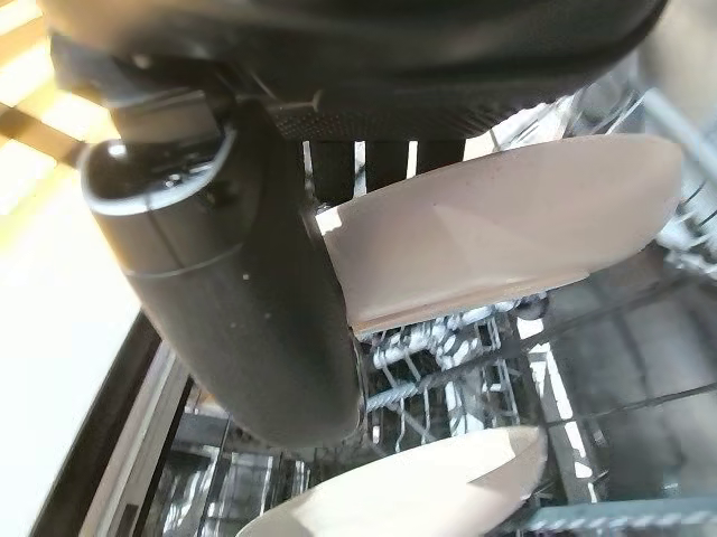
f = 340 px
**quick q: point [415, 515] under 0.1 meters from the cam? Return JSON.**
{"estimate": false}

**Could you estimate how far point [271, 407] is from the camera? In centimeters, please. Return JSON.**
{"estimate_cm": 7.5}

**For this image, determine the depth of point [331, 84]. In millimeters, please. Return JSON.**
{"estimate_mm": 52}

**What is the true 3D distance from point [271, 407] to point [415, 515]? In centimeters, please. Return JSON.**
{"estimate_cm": 11.5}

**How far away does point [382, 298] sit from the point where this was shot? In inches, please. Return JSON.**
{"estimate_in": 3.4}

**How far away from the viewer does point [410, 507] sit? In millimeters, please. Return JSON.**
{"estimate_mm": 152}

